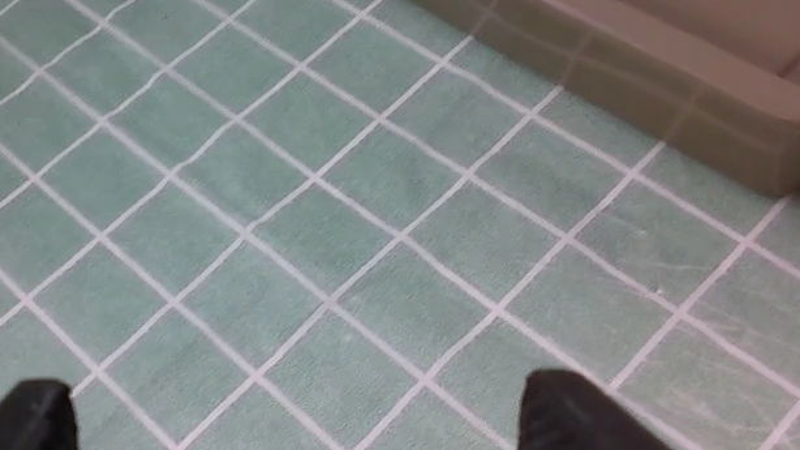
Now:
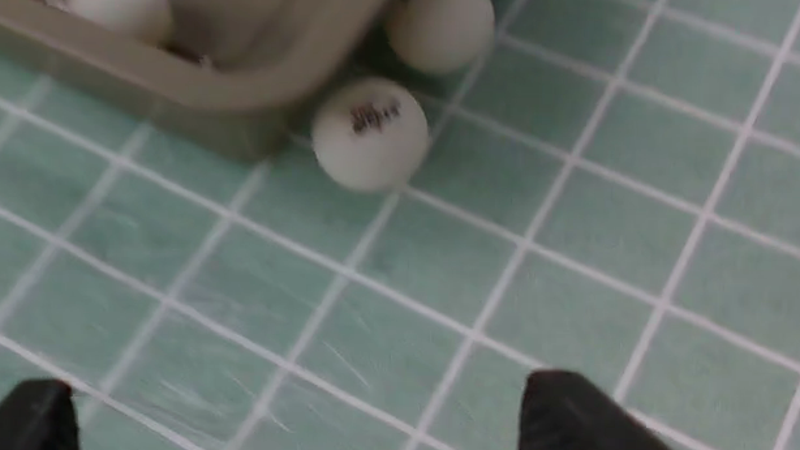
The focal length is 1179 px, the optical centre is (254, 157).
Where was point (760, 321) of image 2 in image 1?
out of view
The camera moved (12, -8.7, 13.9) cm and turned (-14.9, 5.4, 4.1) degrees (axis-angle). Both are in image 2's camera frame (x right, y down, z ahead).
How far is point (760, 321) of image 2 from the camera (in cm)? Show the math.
In image 1: out of view, so can't triangulate
Estimated depth ≈ 29.1 cm
